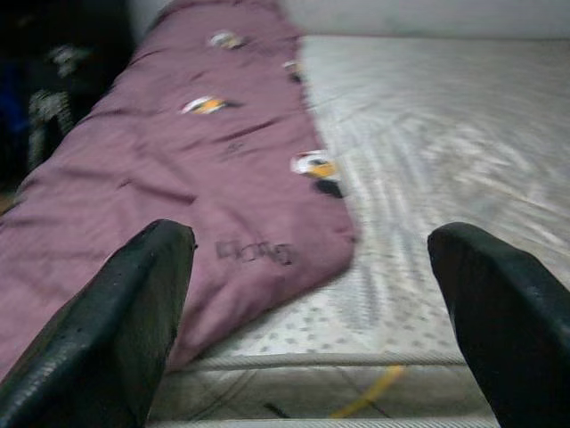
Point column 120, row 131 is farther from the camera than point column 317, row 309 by 30 centimeters.
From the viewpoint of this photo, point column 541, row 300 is 6 centimeters away.
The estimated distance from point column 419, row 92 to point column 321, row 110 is 30 centimeters.
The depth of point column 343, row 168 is 67 centimeters.
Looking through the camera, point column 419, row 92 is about 97 centimeters away.
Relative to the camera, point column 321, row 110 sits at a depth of 87 centimeters.
